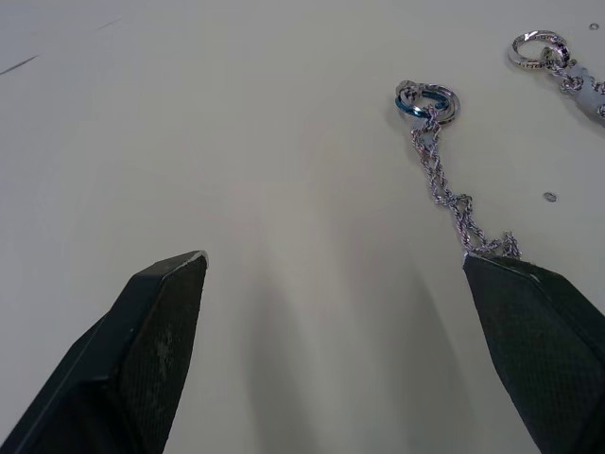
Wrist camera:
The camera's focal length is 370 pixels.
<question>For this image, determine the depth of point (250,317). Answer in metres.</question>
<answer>0.130 m.</answer>
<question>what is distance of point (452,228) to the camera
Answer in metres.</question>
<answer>Looks like 0.130 m.</answer>
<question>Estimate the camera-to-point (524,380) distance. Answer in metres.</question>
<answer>0.073 m, roughly.</answer>
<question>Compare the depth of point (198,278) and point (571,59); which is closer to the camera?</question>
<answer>It looks like point (198,278) is nearer.</answer>
